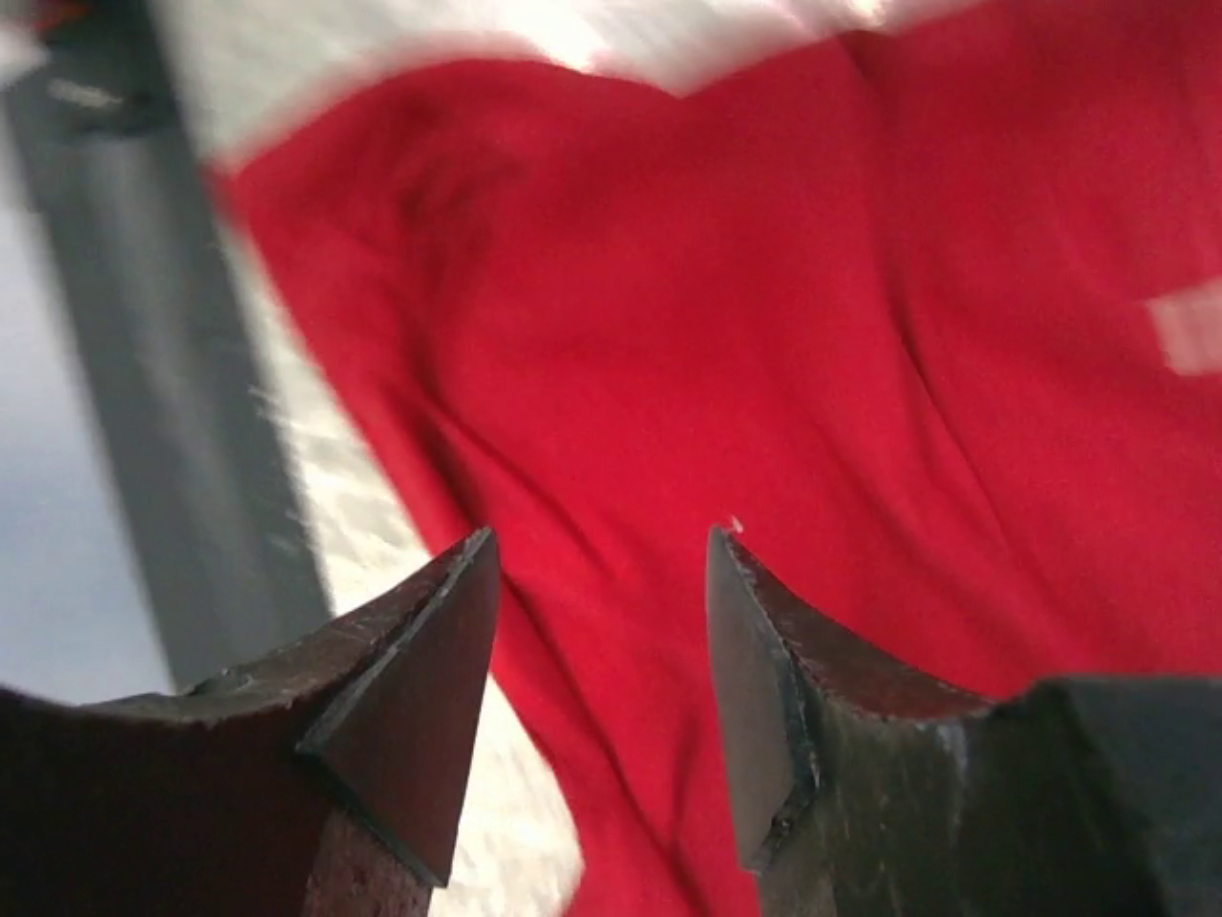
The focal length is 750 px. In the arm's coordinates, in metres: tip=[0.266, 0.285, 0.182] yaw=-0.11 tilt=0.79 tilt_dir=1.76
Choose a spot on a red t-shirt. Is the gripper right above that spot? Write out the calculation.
Red t-shirt: at (867, 304)
Where the gripper would land: (732, 451)
Offset right in the image ≈ 0.050 m
Offset up in the image ≈ 0.056 m
Image right, in the arm's axes = (cos(yaw), sin(yaw)) = (cos(-0.11), sin(-0.11)) = (0.994, -0.110)
Image up, in the arm's axes = (-sin(yaw), cos(yaw)) = (0.110, 0.994)
Move = offset right · image right + offset up · image up = 0.050 · (0.994, -0.110) + 0.056 · (0.110, 0.994) = (0.056, 0.050) m
Goal = tip + move = (0.266, 0.285) + (0.056, 0.050) = (0.322, 0.335) m
Distance to move = √(0.056² + 0.050²) = 0.075 m
Lined up (within 0.02 m)? 0.075 ≥ 0.02, so no
